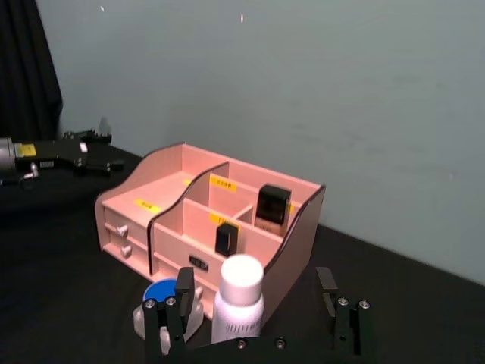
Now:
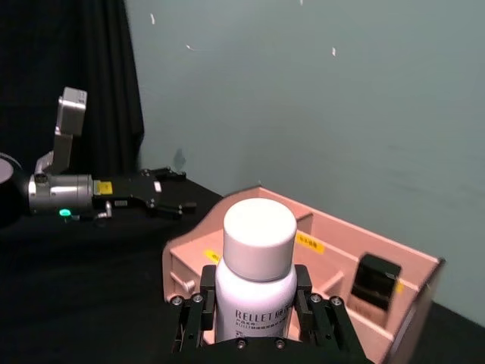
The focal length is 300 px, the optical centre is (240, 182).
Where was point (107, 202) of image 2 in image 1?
[32, 164]
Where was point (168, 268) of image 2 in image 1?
[102, 219]
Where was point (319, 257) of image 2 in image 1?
[233, 195]
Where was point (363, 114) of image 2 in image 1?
[269, 75]
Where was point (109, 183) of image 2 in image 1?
[32, 145]
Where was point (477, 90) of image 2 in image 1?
[349, 54]
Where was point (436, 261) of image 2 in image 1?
[318, 187]
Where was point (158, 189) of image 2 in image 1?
[85, 150]
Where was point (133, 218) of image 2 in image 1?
[61, 185]
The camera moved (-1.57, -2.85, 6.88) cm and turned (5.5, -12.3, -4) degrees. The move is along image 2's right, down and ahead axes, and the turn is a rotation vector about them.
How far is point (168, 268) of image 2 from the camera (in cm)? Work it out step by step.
In image 1: (102, 219)
Lens distortion: small
Without the rotation = (102, 219) rotated by (-5.5, 12.3, 4) degrees = (170, 238)
Shift in y = 238 - 268 = -30 px
Pixels from centre = 238 - 182 = 56 px
Depth = (focal length * move down - pixels from centre * move ahead) / shift = (300 * (-2.85) - 56 * 6.88) / (-30) = (-855 - 385.28) / (-30) = -1240.28 / (-30) = 41.3 cm
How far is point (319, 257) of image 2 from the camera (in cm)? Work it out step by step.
In image 1: (233, 195)
Lens distortion: small
Without the rotation = (233, 195) rotated by (-5.5, 12.3, 4) degrees = (296, 226)
Shift in y = 226 - 257 = -31 px
Pixels from centre = 226 - 182 = 44 px
Depth = (focal length * move down - pixels from centre * move ahead) / shift = (300 * (-2.85) - 44 * 6.88) / (-31) = (-855 - 302.72) / (-31) = -1157.72 / (-31) = 37.3 cm
